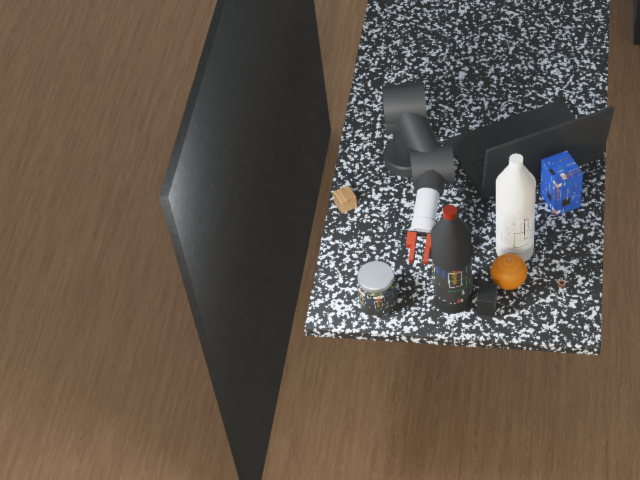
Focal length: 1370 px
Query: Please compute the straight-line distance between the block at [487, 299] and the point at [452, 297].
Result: Measured in 3D, the distance from the block at [487, 299] to the point at [452, 297] is 0.08 metres.
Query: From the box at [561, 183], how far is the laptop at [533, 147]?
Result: The distance from the box at [561, 183] to the laptop at [533, 147] is 0.11 metres.
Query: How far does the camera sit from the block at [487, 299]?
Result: The distance between the camera and the block at [487, 299] comes out to 3.07 metres.
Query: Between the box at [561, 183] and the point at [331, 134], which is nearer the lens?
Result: Comparing the point at [331, 134] with the box at [561, 183], the nearer to the camera is the box at [561, 183].
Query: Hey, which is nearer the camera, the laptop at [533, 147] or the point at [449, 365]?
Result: From the camera's viewpoint, the closer of the laptop at [533, 147] and the point at [449, 365] is the laptop at [533, 147].
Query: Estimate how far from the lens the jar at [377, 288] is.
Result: From the lens, the jar at [377, 288] is about 3.06 metres away.
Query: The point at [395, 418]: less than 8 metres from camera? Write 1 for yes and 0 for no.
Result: 1
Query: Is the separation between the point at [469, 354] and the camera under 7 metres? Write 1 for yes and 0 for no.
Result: 1
